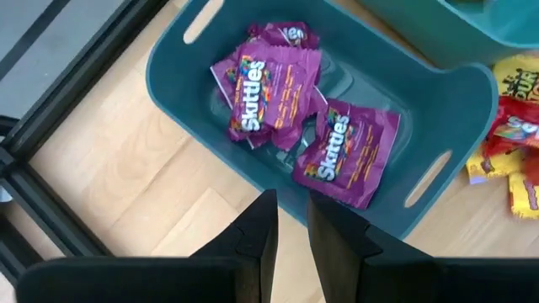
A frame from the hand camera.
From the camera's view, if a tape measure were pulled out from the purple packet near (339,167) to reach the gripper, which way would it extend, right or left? left
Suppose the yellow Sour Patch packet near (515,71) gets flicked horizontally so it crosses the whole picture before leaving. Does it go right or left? left
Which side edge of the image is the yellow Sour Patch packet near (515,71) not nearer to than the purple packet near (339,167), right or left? left
